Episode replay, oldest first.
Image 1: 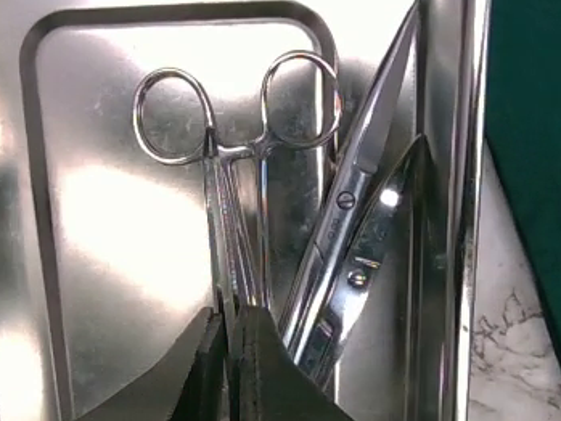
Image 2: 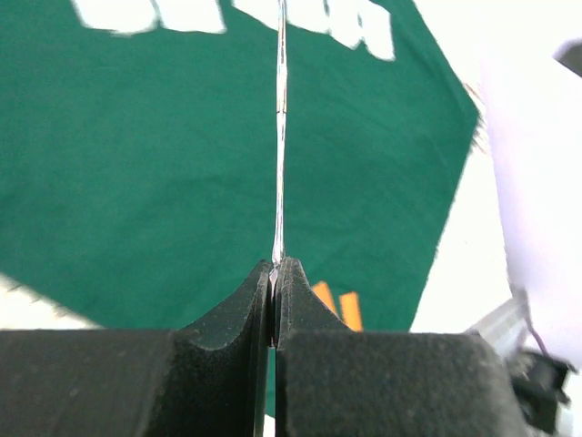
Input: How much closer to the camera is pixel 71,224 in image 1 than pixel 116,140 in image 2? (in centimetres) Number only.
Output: 6.9
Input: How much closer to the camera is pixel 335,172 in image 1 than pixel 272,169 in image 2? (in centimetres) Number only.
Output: 16.2
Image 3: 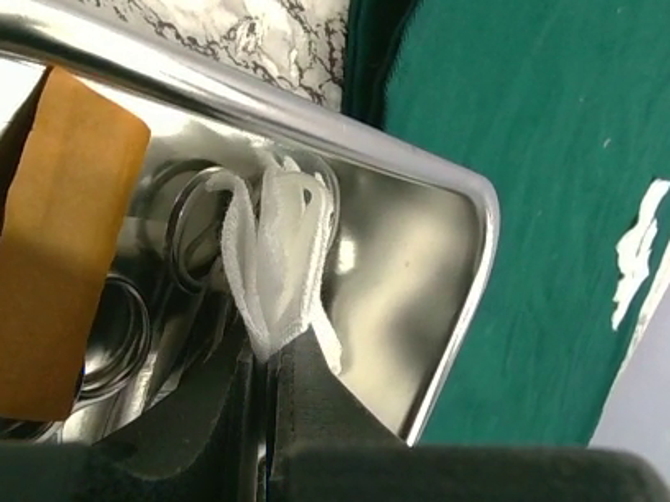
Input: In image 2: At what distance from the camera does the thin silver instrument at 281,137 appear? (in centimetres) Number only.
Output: 35.6
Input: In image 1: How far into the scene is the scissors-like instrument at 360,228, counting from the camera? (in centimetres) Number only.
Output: 19.3
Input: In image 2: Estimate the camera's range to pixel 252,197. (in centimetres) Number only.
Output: 33.9
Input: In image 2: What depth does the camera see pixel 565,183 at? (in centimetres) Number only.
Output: 62.3
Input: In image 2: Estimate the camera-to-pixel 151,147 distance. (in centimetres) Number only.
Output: 28.3
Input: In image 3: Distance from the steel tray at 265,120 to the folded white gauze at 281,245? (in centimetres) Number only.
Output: 5.3
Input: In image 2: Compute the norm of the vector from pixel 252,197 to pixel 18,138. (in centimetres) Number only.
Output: 18.0
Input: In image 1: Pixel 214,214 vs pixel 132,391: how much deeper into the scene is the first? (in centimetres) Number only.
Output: 10.5
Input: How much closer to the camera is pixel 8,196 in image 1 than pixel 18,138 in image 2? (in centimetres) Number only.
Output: 3.2
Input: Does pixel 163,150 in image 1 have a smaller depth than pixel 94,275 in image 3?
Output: no
